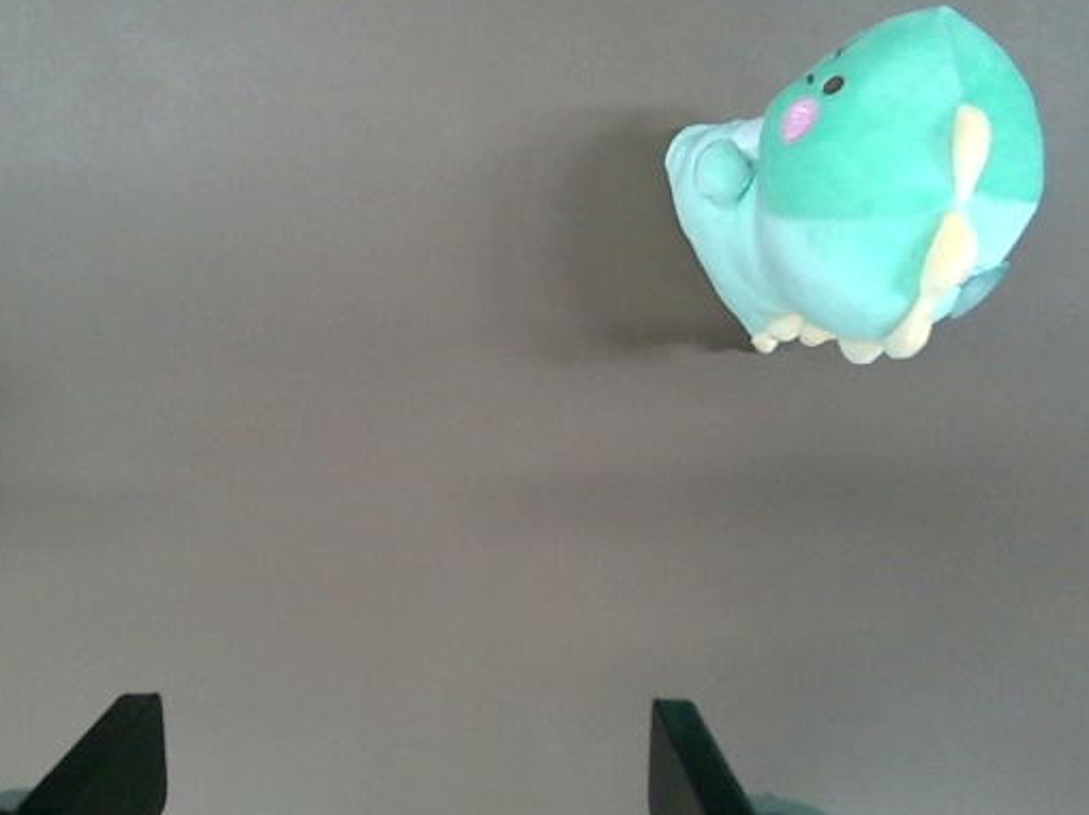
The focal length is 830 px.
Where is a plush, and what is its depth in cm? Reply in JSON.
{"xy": [852, 217], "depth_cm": 31.3}
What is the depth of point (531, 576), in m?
0.538
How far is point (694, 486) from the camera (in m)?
0.524
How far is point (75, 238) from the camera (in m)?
0.471
